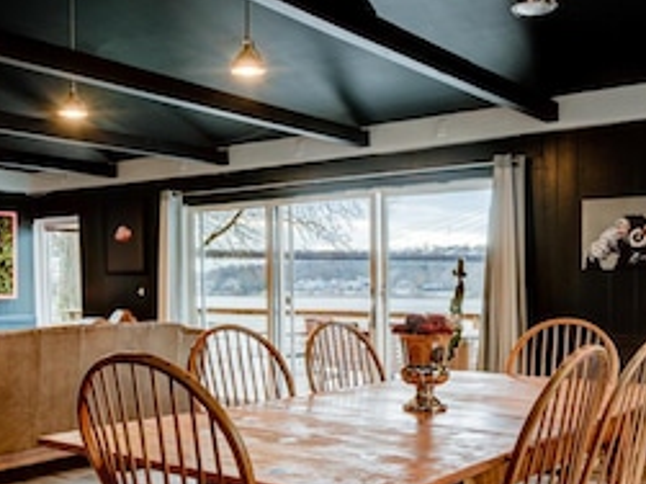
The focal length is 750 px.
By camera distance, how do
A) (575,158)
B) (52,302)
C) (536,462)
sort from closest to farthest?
1. (536,462)
2. (575,158)
3. (52,302)

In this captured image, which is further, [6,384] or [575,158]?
[575,158]

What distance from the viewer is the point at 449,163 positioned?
6103 mm

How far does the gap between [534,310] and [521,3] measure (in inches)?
116

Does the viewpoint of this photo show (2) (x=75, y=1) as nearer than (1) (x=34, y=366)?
No

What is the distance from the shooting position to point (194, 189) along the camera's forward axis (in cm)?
807

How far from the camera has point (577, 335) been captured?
482 cm

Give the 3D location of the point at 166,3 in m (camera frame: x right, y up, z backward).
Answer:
(-1.05, 1.61, -5.35)

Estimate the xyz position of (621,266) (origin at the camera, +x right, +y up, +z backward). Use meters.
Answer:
(2.11, -0.18, -5.10)

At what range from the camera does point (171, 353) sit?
551 cm

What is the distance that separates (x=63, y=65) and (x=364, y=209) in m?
2.97

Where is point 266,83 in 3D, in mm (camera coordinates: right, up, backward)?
(-431, 1245, -6142)

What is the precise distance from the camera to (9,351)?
4498 mm

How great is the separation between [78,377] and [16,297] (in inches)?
201

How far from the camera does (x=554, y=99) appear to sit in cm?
551

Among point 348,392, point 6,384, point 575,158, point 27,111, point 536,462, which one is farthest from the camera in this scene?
point 27,111

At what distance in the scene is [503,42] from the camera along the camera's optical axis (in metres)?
4.87

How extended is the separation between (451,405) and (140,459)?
1.28 meters

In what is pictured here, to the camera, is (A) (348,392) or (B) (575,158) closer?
(A) (348,392)

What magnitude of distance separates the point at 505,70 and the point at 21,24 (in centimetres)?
358

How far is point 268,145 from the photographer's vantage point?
7.46 metres

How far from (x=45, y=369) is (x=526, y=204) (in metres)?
3.54

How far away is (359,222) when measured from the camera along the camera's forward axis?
6.77m
